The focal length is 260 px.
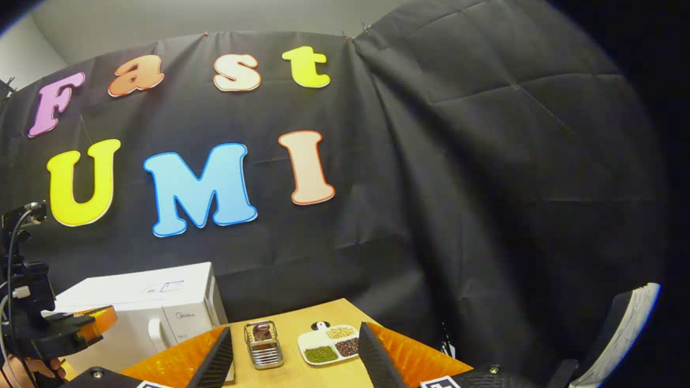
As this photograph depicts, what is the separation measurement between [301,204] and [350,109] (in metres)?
0.502

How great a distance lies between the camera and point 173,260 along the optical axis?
2.031 feet

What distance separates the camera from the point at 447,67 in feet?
2.290

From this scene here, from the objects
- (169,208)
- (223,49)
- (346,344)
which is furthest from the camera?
(223,49)

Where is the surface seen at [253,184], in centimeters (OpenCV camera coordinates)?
(-29.6, -3.8, 78.3)

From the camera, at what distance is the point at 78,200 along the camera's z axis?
47.3 centimetres

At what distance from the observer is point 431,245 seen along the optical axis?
0.804 m

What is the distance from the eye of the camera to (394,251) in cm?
91.5

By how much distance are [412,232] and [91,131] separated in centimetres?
127.9

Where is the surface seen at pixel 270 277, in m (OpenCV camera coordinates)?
(-0.236, 0.309, 0.750)

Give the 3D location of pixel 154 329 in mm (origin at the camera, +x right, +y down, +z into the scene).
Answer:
(-307, 252, 268)

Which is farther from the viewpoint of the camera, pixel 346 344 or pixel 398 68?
pixel 398 68

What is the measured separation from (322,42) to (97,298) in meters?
1.407

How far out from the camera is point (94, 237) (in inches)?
19.29

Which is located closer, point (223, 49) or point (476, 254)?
point (476, 254)

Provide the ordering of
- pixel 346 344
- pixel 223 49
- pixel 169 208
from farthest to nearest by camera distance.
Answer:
pixel 223 49
pixel 169 208
pixel 346 344

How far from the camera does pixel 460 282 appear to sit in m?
0.693

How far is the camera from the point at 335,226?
0.879m

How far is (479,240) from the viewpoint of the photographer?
2.198 ft

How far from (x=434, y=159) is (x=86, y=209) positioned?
118.0cm

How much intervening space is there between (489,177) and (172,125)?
1.011m

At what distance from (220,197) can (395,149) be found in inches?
26.50

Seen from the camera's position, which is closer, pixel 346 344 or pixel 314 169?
pixel 346 344
